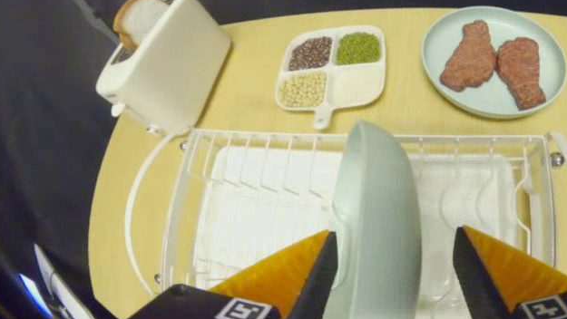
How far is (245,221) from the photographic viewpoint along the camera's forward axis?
37.9cm

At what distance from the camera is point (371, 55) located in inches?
15.35

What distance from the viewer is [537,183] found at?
0.754 feet

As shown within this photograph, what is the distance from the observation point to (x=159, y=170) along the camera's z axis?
1.648 ft

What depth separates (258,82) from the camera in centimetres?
47.2

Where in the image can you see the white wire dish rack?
[251, 185]

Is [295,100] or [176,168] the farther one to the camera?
[176,168]

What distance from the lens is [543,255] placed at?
0.608 feet

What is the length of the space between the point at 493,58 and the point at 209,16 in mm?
466

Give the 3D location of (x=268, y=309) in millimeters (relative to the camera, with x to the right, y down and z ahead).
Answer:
(-10, 55, 83)

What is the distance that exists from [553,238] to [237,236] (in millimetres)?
357

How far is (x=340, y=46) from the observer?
0.420 metres

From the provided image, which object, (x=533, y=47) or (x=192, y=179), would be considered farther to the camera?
(x=192, y=179)

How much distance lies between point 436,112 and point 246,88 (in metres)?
0.306

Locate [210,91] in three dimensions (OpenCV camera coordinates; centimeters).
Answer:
(-13.6, -12.6, 49.2)

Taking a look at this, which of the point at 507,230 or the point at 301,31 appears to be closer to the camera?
the point at 507,230

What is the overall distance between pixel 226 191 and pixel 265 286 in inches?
12.19

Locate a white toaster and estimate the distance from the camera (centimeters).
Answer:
(163,58), 37.8 centimeters

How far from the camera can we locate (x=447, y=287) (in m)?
0.248

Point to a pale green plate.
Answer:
(376, 257)
